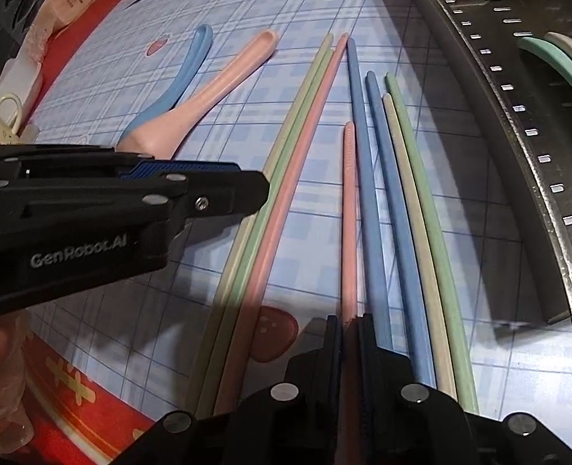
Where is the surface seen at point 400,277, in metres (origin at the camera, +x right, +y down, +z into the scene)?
(0.044, 0.018, 0.129)

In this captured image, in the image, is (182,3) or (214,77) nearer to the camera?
(214,77)

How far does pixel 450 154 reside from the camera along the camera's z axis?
0.465 feet

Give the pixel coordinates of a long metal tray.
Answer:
(499, 97)

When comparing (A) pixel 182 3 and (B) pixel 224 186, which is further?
(A) pixel 182 3

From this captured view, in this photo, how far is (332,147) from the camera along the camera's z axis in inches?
6.50

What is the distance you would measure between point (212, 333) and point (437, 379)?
9.5 cm

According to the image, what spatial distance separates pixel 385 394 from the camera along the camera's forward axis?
7.9cm

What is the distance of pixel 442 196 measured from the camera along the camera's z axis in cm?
13.6

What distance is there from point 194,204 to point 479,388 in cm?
12.3

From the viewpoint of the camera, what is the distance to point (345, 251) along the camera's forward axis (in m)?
0.141

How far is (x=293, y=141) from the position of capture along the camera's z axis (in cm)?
17.2

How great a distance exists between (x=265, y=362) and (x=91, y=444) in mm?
129

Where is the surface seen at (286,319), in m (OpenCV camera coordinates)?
(0.000, 0.035, 0.140)

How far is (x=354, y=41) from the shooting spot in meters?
0.192

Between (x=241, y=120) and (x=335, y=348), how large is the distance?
0.475ft

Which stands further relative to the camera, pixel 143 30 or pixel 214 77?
pixel 143 30

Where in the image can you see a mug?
(9, 114)

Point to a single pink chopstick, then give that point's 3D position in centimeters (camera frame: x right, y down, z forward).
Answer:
(349,211), at (2.7, -0.9, 14.7)

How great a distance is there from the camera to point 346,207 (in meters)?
0.148
